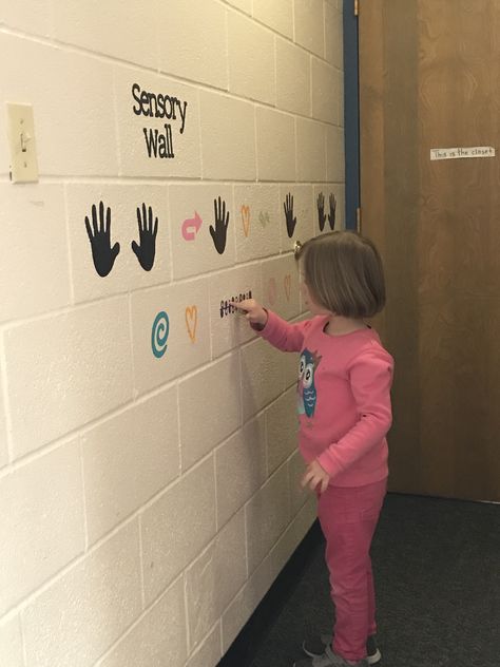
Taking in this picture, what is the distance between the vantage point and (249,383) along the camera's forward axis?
218 centimetres

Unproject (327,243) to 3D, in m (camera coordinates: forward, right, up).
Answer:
(1.99, 0.20, 0.23)

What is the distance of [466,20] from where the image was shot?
2.83m

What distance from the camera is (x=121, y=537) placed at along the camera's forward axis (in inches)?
60.6

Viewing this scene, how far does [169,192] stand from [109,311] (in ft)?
1.14

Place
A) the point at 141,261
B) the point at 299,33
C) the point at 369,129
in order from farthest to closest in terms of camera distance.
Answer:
the point at 369,129, the point at 299,33, the point at 141,261

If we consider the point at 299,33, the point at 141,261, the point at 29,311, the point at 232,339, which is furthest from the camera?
the point at 299,33

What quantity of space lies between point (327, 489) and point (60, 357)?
3.26 ft

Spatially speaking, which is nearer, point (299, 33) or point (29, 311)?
point (29, 311)

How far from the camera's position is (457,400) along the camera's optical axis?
10.1 feet

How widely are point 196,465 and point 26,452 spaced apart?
66cm

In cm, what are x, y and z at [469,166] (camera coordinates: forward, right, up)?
(291, 83, 63)

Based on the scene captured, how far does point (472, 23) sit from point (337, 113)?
57 centimetres

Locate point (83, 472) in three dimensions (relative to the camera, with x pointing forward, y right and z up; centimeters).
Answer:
(141, -30, -25)

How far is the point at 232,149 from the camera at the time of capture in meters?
1.99

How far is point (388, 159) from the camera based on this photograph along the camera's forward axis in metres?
3.01

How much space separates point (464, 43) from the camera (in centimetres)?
284

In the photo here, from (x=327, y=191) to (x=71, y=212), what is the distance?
5.40 feet

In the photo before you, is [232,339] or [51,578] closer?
[51,578]

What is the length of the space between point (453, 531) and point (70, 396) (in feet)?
6.58

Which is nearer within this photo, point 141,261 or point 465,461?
point 141,261

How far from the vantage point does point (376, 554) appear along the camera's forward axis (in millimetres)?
2758

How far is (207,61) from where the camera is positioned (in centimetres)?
183
